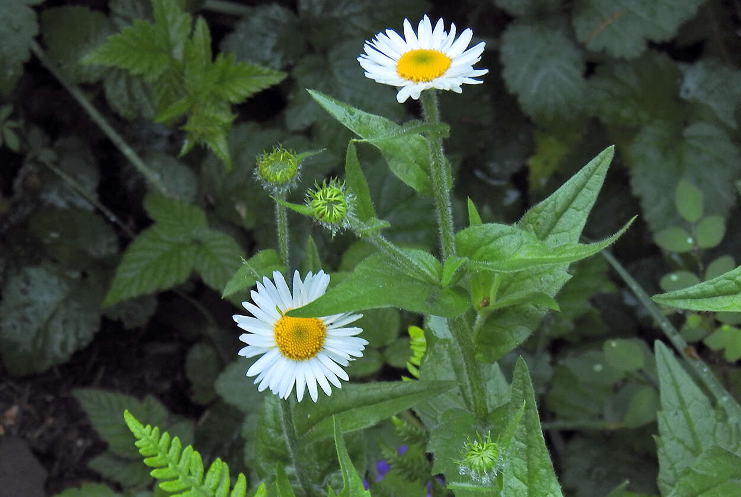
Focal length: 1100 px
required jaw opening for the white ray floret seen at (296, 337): 41 millimetres.
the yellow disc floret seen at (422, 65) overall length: 17 millimetres.
